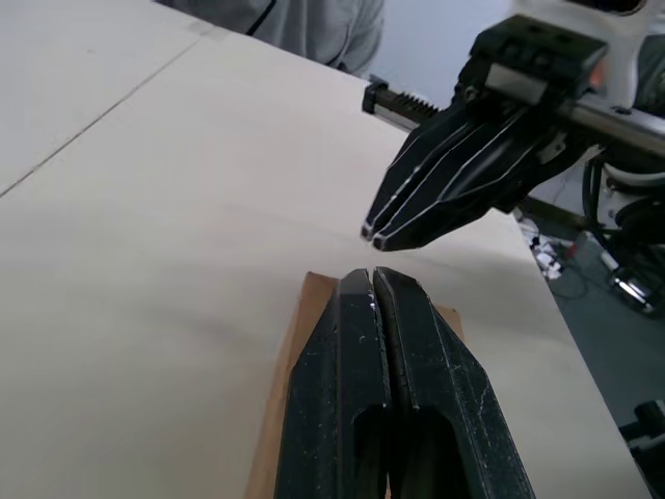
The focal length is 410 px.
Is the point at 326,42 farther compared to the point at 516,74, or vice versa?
the point at 326,42

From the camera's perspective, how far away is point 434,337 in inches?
2.61

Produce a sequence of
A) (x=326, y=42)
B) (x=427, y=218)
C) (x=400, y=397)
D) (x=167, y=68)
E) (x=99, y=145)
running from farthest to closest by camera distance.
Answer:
(x=326, y=42) > (x=167, y=68) > (x=99, y=145) > (x=427, y=218) > (x=400, y=397)

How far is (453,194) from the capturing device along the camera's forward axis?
0.11 m

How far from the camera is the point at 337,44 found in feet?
2.67

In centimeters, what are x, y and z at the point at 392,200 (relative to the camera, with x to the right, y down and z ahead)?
(1.5, -1.3, 10.8)

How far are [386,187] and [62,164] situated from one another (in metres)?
0.25

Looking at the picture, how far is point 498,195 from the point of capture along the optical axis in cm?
12.2

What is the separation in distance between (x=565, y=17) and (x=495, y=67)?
0.05 metres

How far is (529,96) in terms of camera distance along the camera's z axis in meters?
0.13

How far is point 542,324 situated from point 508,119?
0.665 ft

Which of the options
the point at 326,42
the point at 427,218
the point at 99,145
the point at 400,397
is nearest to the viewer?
the point at 400,397

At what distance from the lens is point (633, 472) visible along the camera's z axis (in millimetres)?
212

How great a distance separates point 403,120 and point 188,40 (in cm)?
50.0

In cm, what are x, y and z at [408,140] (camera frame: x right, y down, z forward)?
(2.3, -3.2, 12.5)

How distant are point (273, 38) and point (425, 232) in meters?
0.78

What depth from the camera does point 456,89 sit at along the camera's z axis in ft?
0.46

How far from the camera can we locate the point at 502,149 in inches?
4.82

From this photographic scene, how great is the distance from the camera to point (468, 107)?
132 millimetres

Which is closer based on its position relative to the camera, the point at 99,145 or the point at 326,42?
the point at 99,145

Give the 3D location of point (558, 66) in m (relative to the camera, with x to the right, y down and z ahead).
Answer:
(0.067, -0.054, 0.122)

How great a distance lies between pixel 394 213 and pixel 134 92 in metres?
0.37
